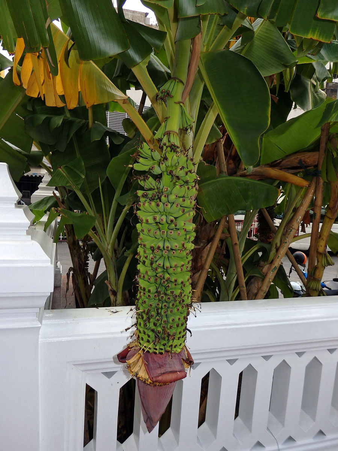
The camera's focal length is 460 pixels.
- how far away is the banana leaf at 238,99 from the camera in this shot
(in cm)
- 182.1 cm, roughly.
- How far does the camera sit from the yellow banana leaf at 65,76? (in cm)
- That's 210.4 cm.
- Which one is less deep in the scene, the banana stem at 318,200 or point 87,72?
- Point 87,72, I think.
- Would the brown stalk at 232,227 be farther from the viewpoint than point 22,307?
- yes
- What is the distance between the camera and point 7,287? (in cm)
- Roughly 161.7 cm.
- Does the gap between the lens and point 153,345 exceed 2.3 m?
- no
